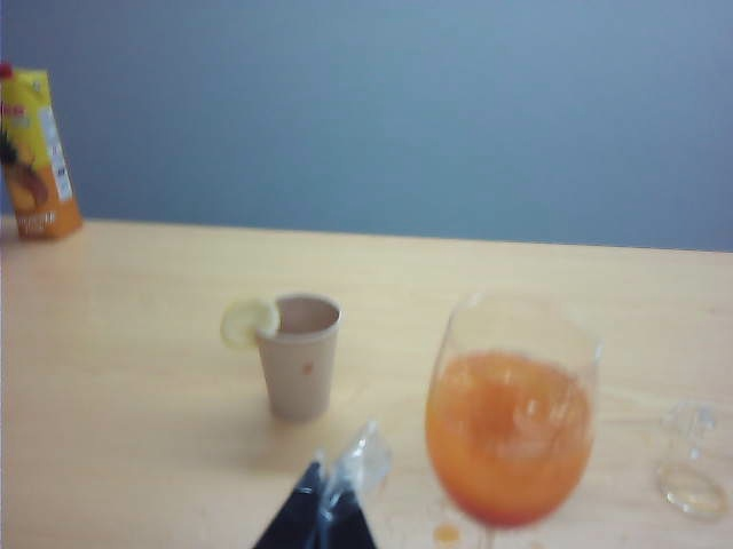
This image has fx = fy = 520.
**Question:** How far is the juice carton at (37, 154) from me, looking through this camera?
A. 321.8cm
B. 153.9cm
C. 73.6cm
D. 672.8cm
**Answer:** C

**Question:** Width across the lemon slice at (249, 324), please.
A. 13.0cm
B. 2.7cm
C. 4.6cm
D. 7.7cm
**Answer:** C

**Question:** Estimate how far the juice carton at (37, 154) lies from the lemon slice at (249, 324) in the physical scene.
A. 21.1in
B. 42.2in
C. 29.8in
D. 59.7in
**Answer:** A

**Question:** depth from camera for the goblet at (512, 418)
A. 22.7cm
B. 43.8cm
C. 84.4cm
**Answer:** A

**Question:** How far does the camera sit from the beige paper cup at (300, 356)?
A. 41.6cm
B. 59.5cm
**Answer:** A

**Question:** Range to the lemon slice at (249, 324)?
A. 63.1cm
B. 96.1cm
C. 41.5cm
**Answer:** C

